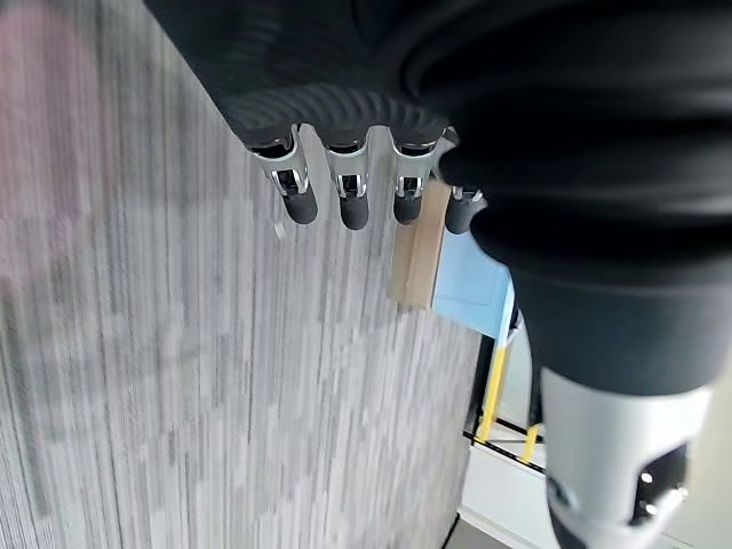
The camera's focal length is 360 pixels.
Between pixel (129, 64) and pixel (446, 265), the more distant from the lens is pixel (446, 265).
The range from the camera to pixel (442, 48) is 6.0 cm.
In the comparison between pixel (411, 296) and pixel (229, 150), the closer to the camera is pixel (229, 150).
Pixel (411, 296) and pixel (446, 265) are 15.5 cm apart.
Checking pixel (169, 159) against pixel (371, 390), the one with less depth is pixel (169, 159).
